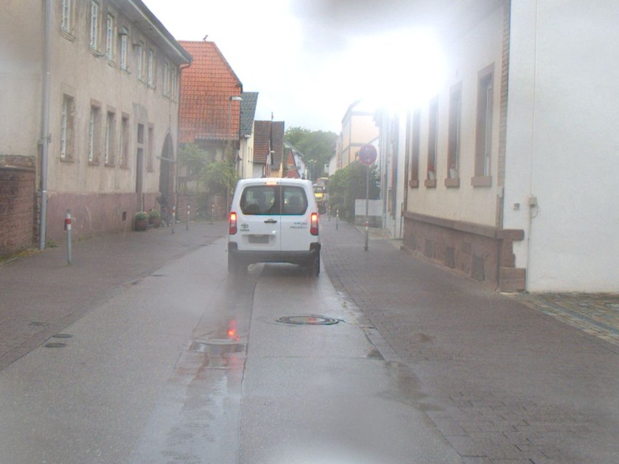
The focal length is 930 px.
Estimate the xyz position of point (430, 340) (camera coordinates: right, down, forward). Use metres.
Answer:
(1.30, 1.11, 10.19)

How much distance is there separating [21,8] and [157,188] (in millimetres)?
16236

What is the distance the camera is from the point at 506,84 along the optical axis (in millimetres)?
15426

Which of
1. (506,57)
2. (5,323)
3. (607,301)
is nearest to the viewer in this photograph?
(5,323)

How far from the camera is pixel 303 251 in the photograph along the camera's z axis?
1724 centimetres

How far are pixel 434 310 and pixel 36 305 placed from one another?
5180 mm

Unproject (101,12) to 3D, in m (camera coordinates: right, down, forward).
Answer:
(-5.95, -5.98, 26.26)

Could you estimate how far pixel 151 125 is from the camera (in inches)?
1368

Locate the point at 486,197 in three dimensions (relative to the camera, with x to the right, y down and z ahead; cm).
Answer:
(317, -59, 1691)

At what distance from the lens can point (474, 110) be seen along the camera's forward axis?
18182 mm

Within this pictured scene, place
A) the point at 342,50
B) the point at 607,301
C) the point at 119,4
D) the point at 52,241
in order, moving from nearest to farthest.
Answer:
the point at 607,301 → the point at 52,241 → the point at 342,50 → the point at 119,4

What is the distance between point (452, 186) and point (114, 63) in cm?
1266

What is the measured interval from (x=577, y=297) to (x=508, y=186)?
1988 mm

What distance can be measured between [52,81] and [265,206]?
716 centimetres

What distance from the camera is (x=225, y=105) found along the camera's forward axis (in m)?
53.3

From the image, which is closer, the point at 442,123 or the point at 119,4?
the point at 442,123

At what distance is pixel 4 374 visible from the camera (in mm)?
7296

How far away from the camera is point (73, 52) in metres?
23.4

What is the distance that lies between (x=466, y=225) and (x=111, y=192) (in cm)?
1323

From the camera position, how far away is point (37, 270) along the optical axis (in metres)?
16.1

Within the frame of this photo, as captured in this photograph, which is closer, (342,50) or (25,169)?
(25,169)

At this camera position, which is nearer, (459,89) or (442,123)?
(459,89)

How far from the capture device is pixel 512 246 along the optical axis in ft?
50.0
